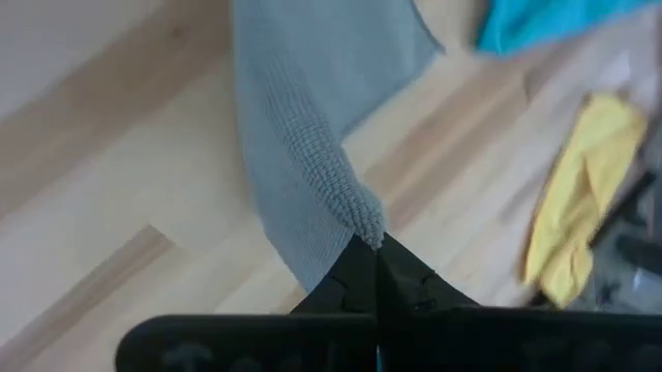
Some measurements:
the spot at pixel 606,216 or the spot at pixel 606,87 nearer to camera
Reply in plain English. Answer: Checking the spot at pixel 606,216 against the spot at pixel 606,87, the one with less depth is the spot at pixel 606,87.
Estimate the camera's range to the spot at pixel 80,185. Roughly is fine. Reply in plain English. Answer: The depth of the spot at pixel 80,185 is 193 mm.
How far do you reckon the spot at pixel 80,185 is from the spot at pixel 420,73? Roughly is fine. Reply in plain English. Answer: The spot at pixel 80,185 and the spot at pixel 420,73 sit about 255 mm from each other.
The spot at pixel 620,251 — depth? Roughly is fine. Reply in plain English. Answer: The spot at pixel 620,251 lies at roughly 579 mm from the camera.
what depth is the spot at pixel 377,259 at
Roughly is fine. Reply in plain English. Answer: The z-distance from the camera to the spot at pixel 377,259 is 85 mm.
